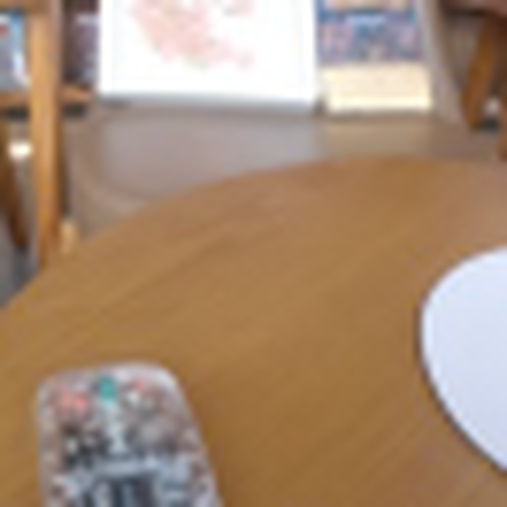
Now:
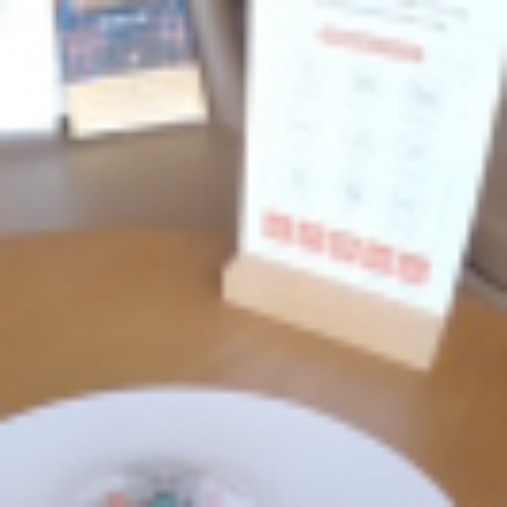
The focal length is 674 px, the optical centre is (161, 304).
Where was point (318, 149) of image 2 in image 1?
out of view
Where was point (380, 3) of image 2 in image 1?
out of view
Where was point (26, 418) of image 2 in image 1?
[487, 255]
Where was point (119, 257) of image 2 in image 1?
[482, 178]
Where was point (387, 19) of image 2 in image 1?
out of view
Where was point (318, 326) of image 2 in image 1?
out of view
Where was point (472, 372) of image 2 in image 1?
out of view
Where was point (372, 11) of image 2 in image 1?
out of view
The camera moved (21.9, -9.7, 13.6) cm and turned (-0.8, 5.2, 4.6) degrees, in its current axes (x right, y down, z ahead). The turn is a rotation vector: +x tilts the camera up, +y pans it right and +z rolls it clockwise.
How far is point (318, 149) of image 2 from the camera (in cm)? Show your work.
Match in image 1: out of view, so can't triangulate
Depth: about 27.6 cm
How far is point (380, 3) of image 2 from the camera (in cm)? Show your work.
Match in image 1: out of view, so can't triangulate
Depth: about 22.4 cm
